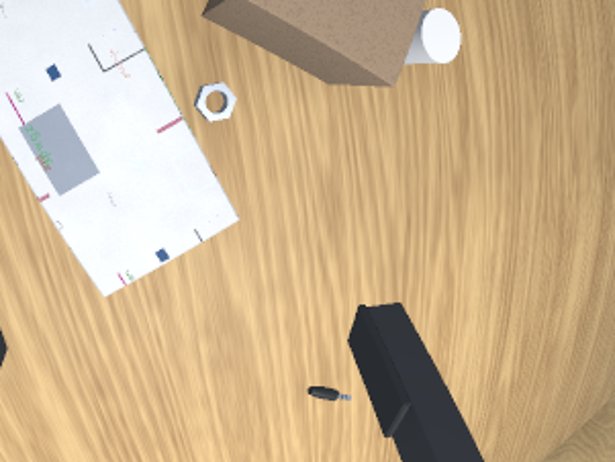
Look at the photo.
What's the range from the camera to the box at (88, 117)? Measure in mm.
157mm
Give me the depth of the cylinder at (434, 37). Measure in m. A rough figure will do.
0.20m
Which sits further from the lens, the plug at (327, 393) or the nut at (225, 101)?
the plug
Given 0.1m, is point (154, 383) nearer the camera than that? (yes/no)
no
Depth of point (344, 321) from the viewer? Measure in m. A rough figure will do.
0.27m
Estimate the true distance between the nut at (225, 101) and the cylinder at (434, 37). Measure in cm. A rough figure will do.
11cm
